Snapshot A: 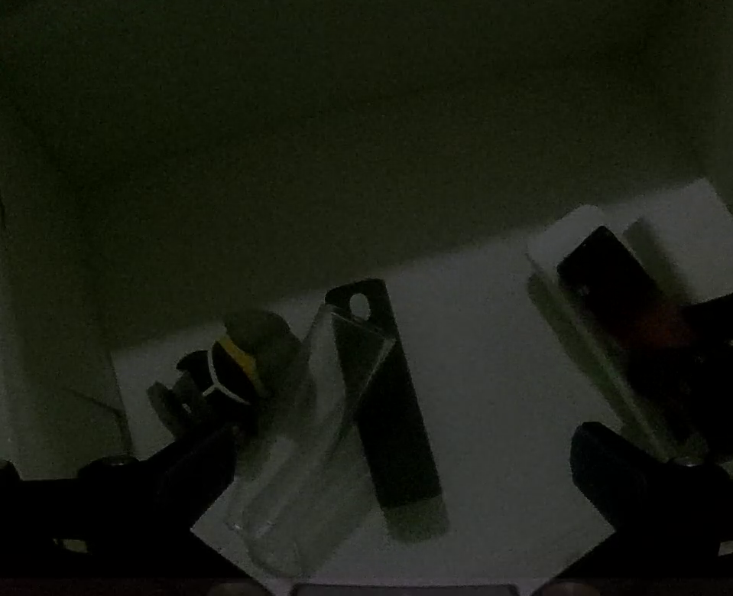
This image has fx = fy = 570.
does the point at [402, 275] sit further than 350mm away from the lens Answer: nope
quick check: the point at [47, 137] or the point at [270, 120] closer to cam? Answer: point at [47, 137]
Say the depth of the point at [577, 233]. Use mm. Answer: 241
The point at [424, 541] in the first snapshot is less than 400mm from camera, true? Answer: yep
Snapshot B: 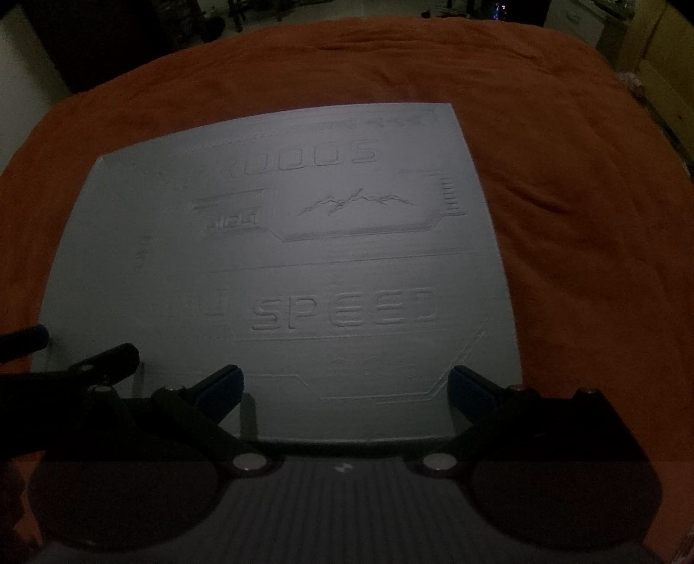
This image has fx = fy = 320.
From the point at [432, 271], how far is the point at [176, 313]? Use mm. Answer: 131
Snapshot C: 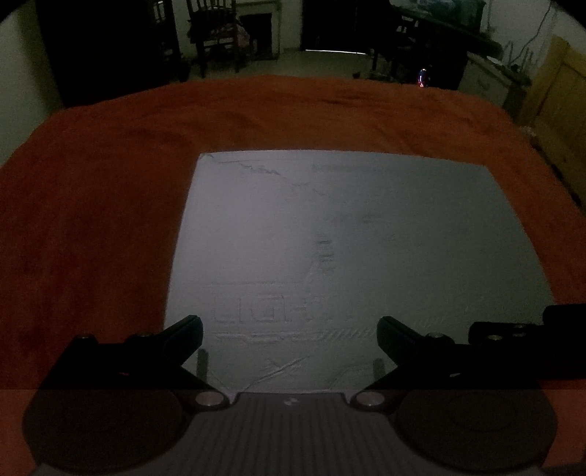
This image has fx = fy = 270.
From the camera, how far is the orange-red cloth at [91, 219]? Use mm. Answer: 371
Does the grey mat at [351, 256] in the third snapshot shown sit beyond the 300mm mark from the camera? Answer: nope
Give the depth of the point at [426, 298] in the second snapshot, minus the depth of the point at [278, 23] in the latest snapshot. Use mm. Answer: -2115
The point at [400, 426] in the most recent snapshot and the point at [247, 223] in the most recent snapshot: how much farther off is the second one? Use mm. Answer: 165
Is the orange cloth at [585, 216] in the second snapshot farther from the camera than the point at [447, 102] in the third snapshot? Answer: nope
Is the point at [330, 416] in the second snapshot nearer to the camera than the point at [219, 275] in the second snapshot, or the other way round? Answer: point at [330, 416] in the second snapshot
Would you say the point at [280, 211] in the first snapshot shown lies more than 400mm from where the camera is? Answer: nope
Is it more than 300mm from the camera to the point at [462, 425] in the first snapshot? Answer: nope
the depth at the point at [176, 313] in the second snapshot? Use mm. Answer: 148
